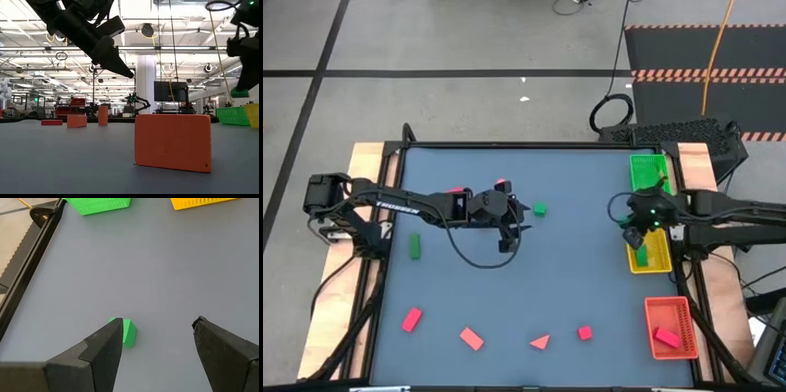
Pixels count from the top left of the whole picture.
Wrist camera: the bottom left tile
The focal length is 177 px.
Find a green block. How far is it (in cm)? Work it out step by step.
Pixel: (128, 332)
Endpoints: (129, 347), (130, 319)
Size in pixels = √((130 - 129)² + (347 - 319)²) = 28 px
Physical size ≈ 3.7 cm
Distance = focal length · physical size / size in pixels = 177 · 3.7 / 28 = 23.4 cm
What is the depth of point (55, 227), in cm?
43.7
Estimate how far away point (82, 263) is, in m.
0.345
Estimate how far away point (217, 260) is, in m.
0.266
